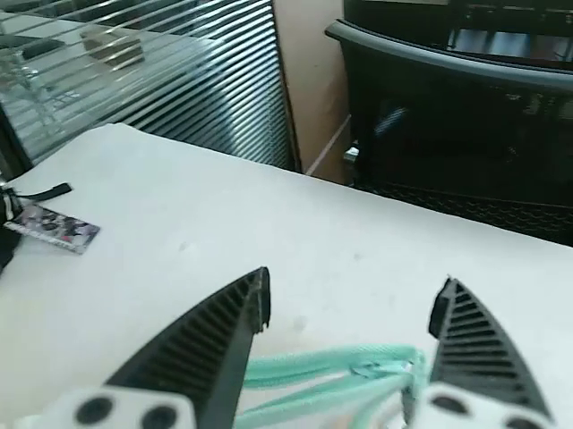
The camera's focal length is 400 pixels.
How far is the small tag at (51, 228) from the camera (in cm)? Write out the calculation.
Real span: about 4.3 cm
Edge pixels: (47, 241), (57, 212)
Span in pixels = sqrt((57 - 47)^2 + (241 - 212)^2) = 31 px
Distance from the camera = focal length * real span / span in pixels = 400 * 4.3 / 31 = 55.5 cm
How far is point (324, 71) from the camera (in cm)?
139.5
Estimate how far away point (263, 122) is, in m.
1.296
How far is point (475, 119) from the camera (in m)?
0.579
